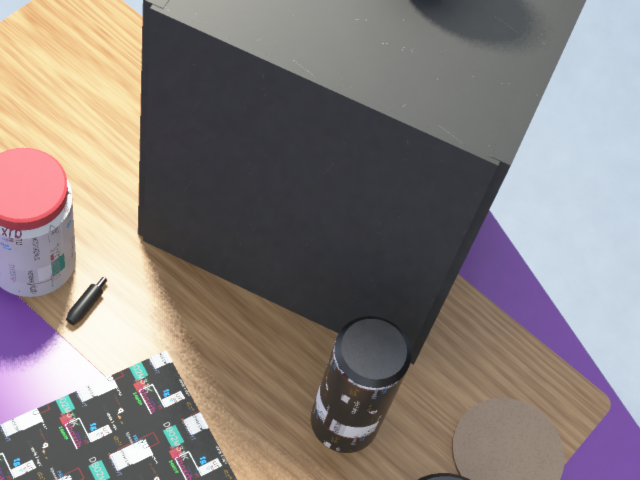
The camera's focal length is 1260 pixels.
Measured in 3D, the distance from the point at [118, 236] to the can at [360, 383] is 279 mm.
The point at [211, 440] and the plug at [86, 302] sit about 148 mm from each other.
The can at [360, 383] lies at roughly 841 mm from the camera.
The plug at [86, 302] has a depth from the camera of 974 mm.
